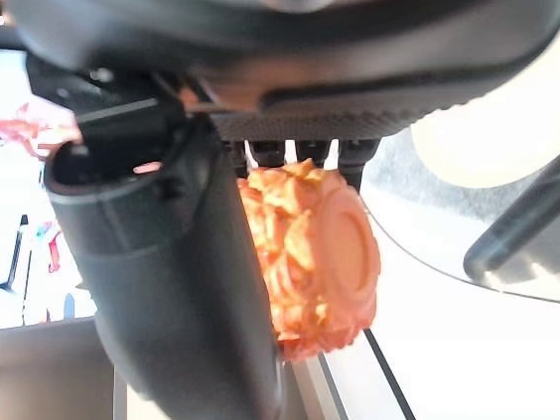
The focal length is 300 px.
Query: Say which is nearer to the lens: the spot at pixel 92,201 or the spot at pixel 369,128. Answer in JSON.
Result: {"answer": "spot at pixel 92,201"}
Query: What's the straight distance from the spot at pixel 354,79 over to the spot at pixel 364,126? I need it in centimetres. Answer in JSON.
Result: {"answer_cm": 3.2}
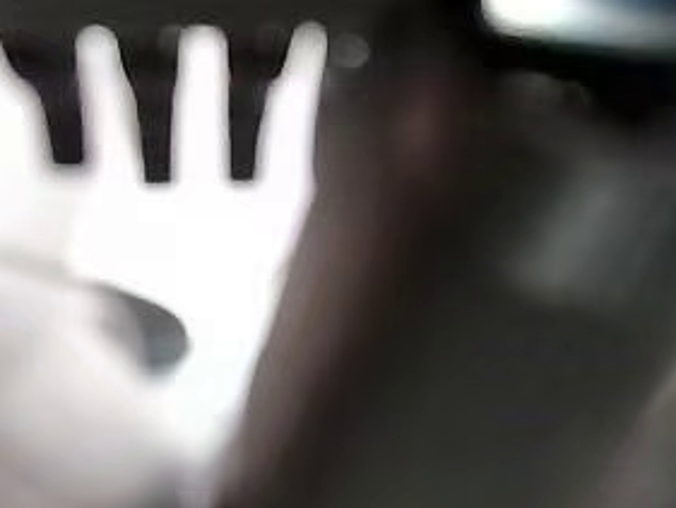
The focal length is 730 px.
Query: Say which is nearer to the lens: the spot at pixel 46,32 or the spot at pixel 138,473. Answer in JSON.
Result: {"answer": "spot at pixel 46,32"}
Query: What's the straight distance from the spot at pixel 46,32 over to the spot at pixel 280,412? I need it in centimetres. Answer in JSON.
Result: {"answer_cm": 4.6}
